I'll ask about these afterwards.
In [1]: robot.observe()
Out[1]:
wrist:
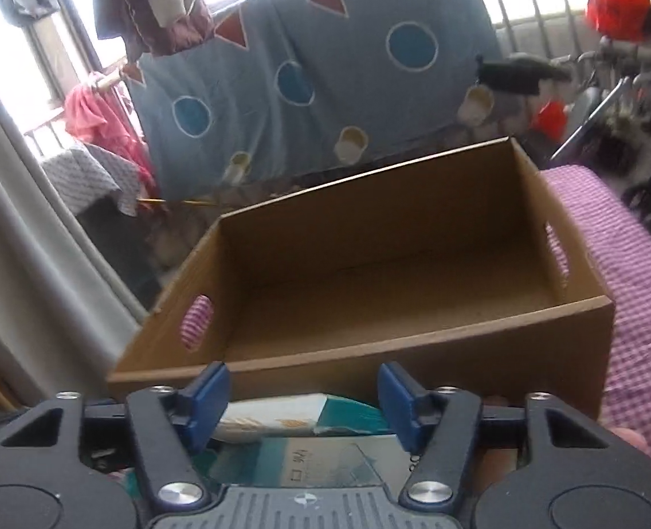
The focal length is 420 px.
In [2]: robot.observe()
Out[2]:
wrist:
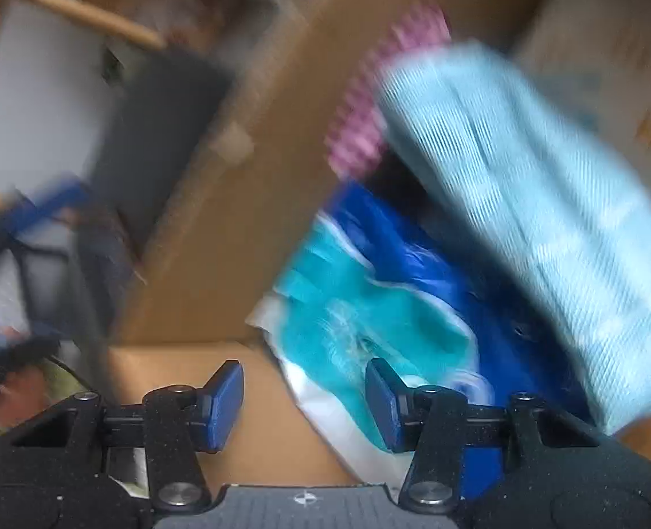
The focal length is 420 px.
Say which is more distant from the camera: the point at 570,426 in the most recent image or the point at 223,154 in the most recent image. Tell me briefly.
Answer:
The more distant is the point at 223,154 in the most recent image.
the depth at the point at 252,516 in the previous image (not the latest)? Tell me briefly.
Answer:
The point at 252,516 in the previous image (not the latest) sits about 0.05 metres away.
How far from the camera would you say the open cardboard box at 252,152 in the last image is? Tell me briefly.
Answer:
About 0.16 metres.
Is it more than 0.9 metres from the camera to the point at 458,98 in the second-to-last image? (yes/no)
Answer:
Yes.
